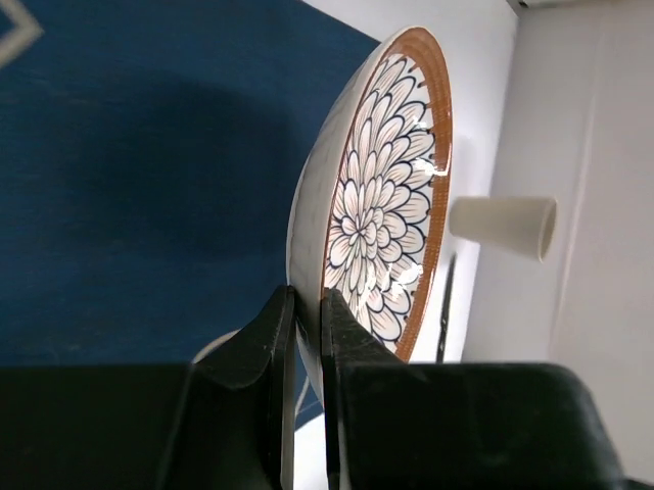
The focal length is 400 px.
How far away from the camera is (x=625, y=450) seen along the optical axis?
0.679 meters

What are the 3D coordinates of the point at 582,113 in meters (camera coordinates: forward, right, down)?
(0.667, 0.427, -0.231)

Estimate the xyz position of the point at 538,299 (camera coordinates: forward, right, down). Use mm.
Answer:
(740, 388, 91)

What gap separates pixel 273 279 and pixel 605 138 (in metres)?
0.634

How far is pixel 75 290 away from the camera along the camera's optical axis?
0.211m

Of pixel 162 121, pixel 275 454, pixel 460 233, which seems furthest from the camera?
pixel 460 233

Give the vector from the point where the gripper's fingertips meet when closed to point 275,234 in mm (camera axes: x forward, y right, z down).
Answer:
(167, -37, -29)

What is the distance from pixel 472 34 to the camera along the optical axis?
53.2 centimetres

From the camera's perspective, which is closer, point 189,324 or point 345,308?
point 345,308

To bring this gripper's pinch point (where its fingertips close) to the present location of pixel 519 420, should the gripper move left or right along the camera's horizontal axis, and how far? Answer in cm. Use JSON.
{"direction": "right", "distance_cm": 2.1}

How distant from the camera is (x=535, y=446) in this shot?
0.030 metres

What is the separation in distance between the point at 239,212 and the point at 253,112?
7.0 cm

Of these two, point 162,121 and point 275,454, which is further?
point 162,121

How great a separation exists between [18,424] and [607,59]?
84.0 cm

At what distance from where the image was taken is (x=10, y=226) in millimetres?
184

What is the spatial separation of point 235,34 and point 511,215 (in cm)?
40.9

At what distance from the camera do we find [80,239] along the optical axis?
208mm

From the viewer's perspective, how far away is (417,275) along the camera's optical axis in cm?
29.6

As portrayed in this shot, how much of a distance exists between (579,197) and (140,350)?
28.21 inches

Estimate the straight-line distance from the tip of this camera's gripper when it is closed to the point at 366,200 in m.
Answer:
0.104

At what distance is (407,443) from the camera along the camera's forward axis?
0.030 m

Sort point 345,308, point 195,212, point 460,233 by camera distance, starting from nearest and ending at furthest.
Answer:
1. point 345,308
2. point 195,212
3. point 460,233

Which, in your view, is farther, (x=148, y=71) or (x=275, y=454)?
(x=148, y=71)

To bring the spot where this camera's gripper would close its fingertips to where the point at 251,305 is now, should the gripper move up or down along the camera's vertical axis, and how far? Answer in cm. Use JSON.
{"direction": "down", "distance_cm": 2.7}

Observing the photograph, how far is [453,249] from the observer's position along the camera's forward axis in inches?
24.59

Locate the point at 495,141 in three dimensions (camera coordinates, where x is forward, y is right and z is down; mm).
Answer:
(684, 284, -188)

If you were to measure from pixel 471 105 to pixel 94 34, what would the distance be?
0.506 m
